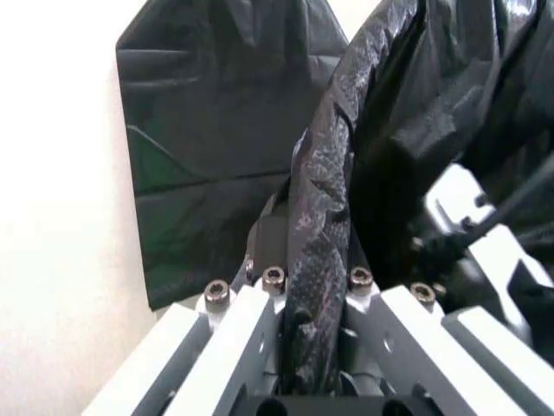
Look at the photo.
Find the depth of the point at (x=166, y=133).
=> around 32.9 centimetres
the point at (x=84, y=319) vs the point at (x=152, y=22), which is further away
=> the point at (x=84, y=319)
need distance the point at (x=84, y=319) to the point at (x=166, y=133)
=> around 21.3 centimetres
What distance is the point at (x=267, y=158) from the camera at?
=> around 38.1 centimetres
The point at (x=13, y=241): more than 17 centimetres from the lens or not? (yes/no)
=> yes
